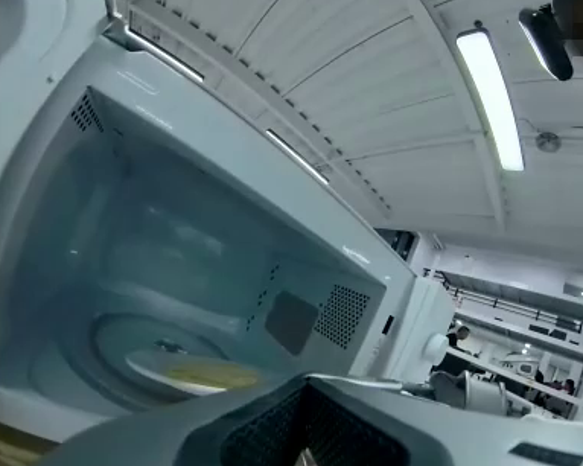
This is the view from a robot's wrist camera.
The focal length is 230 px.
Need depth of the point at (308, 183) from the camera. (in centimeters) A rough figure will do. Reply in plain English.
From the viewpoint of this photo, the point at (308, 183) is 17 centimeters away.
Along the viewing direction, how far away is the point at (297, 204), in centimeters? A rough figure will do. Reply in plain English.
Along the camera's viewing axis, the point at (297, 204) is 17 centimeters out.
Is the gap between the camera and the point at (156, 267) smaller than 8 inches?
No.
